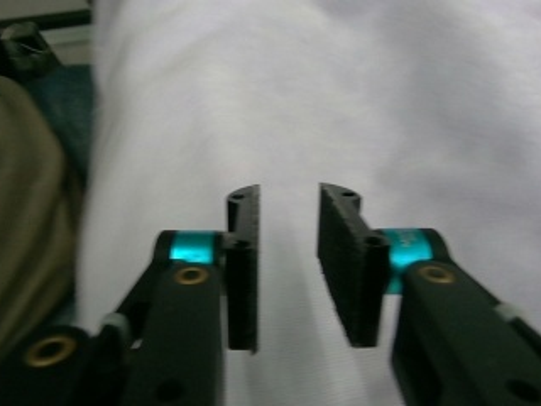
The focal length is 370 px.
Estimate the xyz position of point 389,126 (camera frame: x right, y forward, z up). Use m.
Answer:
(0.058, 0.183, 0.038)

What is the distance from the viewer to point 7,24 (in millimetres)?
1110

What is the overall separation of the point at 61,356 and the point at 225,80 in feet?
0.559

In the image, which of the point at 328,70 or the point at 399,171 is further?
the point at 328,70

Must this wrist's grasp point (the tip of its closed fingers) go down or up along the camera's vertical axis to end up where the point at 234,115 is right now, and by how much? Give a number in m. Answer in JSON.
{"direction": "up", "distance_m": 0.053}

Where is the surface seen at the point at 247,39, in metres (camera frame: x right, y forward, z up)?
(-0.014, 0.214, 0.096)

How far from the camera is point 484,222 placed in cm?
15.3

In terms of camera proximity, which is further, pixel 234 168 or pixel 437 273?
pixel 234 168

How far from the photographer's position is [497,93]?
190 millimetres

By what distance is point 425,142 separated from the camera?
0.175 m

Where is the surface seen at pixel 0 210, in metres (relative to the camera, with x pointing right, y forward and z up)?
(-0.165, 0.214, -0.005)

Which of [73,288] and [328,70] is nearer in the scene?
[328,70]

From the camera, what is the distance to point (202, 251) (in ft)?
0.268

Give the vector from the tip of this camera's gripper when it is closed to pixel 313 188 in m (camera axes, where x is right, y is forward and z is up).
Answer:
(0.016, 0.053, 0.015)

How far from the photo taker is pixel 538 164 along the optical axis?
16.8 centimetres

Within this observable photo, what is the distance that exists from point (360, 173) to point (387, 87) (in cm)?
5.7

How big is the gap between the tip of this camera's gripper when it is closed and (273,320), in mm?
34

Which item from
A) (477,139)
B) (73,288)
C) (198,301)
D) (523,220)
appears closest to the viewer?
(198,301)

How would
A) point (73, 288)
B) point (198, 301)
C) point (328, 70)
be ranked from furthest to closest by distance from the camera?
point (73, 288) → point (328, 70) → point (198, 301)

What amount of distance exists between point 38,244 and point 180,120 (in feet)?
0.425

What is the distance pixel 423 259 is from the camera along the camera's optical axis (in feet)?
0.254

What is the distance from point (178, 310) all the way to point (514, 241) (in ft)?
0.466

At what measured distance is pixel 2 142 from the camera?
23.4cm

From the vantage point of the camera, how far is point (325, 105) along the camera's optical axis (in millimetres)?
192

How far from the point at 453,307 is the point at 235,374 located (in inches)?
2.80

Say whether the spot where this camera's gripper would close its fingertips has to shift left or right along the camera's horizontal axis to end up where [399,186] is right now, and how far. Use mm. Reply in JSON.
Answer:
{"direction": "right", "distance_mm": 54}

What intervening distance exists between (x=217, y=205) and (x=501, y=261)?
11.5 cm
